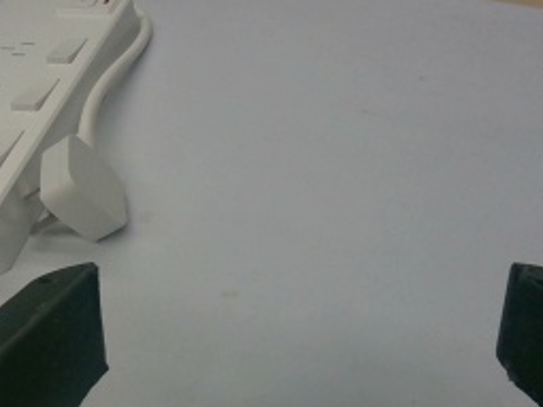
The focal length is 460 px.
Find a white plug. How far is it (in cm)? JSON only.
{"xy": [84, 197], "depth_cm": 17.9}
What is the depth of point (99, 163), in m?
0.201
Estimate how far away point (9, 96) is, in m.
0.231
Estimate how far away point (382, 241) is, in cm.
19.8
